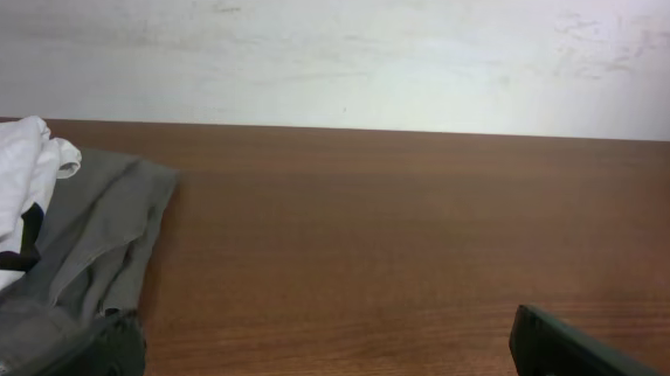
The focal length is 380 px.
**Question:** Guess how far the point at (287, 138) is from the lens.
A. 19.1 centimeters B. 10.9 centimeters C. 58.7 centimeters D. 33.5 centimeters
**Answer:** C. 58.7 centimeters

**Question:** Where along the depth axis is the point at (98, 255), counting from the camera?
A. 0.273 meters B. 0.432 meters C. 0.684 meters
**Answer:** A. 0.273 meters

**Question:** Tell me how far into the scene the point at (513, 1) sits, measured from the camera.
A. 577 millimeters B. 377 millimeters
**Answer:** A. 577 millimeters

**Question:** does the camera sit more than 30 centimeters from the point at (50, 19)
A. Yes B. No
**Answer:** A. Yes

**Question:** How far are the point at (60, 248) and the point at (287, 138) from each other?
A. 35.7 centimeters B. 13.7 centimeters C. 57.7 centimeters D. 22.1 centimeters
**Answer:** A. 35.7 centimeters

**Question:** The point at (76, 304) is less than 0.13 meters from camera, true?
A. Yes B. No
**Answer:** B. No

